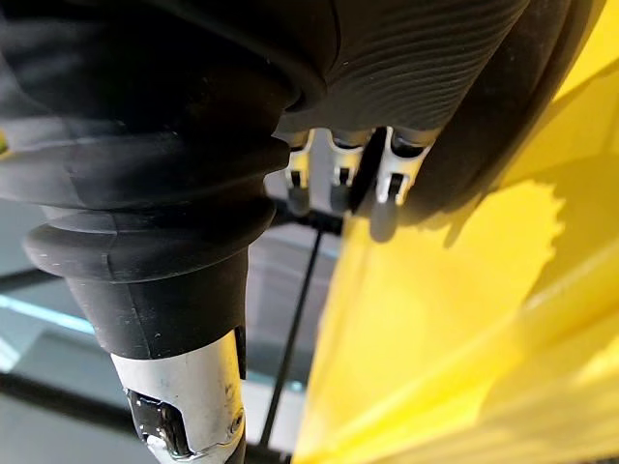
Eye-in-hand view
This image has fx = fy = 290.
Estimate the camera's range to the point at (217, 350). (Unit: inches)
3.0 in or so.
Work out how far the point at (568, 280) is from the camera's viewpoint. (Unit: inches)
Looks like 3.3 in.
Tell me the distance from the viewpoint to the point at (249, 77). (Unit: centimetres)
It's roughly 5.4 cm from the lens.
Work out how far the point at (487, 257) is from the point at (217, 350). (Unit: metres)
It comes to 0.114 m.
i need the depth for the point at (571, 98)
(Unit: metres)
It's roughly 0.092 m from the lens.
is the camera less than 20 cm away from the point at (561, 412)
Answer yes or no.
yes
